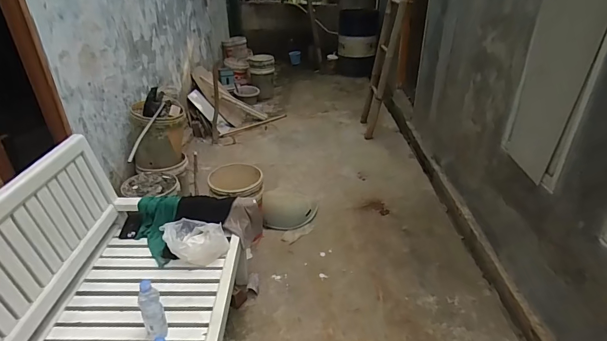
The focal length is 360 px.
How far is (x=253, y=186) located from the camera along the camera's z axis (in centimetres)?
214.8

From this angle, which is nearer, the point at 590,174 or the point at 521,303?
the point at 590,174

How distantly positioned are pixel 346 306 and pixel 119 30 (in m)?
2.256

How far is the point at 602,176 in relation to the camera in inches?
57.22

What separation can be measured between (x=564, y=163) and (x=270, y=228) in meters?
1.732

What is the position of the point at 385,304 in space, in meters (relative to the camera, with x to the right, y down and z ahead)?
(0.450, 0.742, 1.998)

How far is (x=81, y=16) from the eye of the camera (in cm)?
198.4

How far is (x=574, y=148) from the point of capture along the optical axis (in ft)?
5.294

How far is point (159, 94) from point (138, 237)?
3.436ft

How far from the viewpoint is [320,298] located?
6.433ft

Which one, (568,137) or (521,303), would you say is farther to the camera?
(521,303)

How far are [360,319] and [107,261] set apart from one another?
1.242 metres

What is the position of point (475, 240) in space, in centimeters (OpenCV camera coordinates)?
(117.4, 48.0, 246.5)

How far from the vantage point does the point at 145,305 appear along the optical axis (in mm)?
1196

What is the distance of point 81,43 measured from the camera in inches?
77.87

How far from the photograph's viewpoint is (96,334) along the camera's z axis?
134.6 cm

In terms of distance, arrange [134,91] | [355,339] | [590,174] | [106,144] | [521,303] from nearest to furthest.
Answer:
[590,174] → [355,339] → [521,303] → [106,144] → [134,91]

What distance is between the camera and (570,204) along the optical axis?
5.391ft

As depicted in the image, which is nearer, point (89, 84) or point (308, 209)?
point (89, 84)

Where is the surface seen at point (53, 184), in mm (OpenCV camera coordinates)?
(-985, 56, 1427)

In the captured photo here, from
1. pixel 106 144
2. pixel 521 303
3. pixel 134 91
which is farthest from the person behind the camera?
pixel 134 91

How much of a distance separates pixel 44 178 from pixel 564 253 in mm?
2259

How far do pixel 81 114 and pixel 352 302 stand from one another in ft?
5.812
